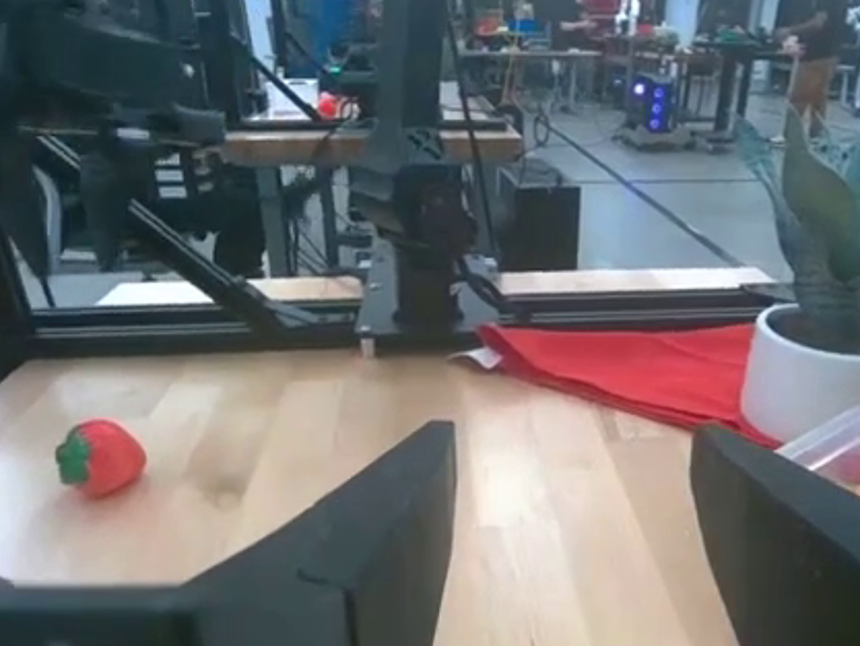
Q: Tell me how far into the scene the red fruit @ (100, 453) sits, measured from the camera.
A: 39.5 cm
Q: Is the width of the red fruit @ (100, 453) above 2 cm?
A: yes
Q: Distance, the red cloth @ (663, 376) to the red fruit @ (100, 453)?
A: 40.2 cm
